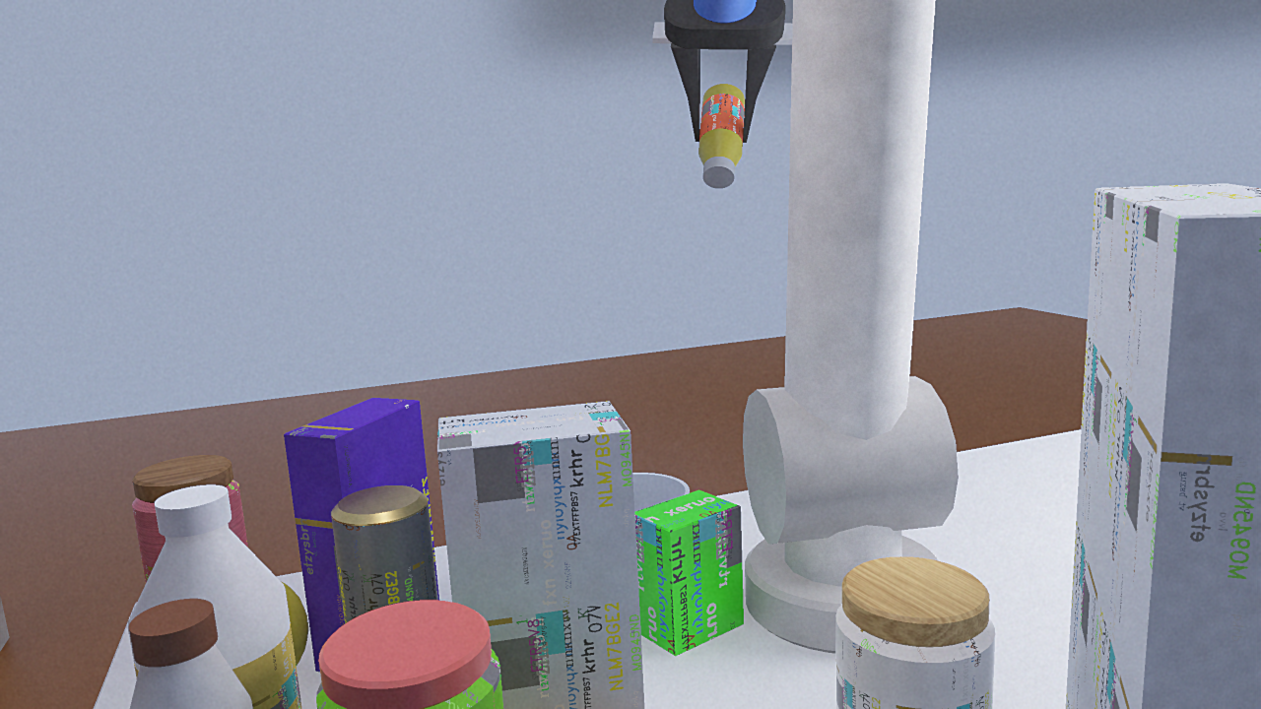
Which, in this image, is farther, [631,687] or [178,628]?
[631,687]

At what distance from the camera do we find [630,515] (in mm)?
488

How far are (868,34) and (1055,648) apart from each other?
39.6cm

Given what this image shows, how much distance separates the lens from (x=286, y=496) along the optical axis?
3.202m

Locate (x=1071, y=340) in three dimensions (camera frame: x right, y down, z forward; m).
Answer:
(2.502, -0.081, 5.095)

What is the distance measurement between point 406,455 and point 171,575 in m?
0.220

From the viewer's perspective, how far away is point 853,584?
454mm

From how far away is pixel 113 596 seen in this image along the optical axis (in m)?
2.486

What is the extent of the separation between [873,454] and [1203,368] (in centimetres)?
30.6

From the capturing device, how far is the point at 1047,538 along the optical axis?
73.0 cm

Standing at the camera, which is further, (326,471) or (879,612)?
(326,471)

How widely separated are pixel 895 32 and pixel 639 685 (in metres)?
0.391

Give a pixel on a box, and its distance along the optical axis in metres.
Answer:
(548, 550), 0.483 metres

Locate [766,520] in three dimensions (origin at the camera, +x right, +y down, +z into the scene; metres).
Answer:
(0.092, 0.112, 0.607)

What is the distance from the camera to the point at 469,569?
476mm

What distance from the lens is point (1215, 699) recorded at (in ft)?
0.924

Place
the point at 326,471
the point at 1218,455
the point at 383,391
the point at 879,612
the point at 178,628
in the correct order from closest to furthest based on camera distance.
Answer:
the point at 1218,455 → the point at 178,628 → the point at 879,612 → the point at 326,471 → the point at 383,391

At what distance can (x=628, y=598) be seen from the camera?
1.631 feet
